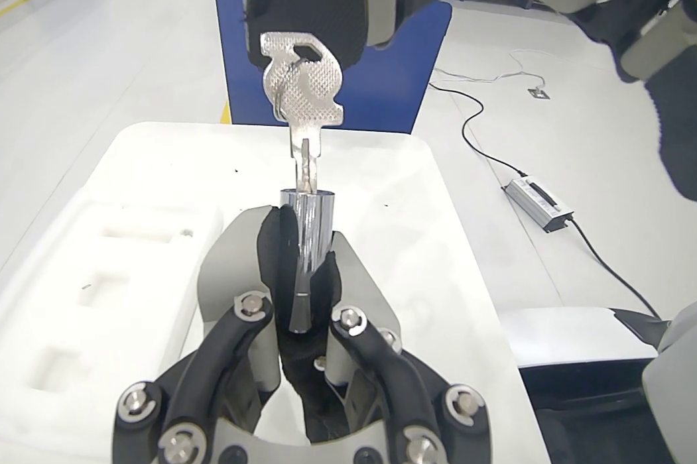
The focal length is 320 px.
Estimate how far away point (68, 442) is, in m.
0.251
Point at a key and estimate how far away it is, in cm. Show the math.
Location: (302, 88)
Edges: (299, 32), (310, 192)
Size in pixels = √((310 − 299)² + (192 − 32)²) = 160 px
True size ≈ 5.2 cm
Depth = focal length × true size ÷ size in pixels = 320 × 5.2 ÷ 160 = 10.4 cm
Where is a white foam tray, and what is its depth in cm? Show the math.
Location: (101, 302)
Edges: (11, 440), (169, 208)
Size in pixels = √((169 − 11)² + (440 − 208)²) = 281 px
True size ≈ 29.1 cm
Depth = focal length × true size ÷ size in pixels = 320 × 29.1 ÷ 281 = 33.1 cm
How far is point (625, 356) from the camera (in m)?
0.611
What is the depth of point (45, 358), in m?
0.300
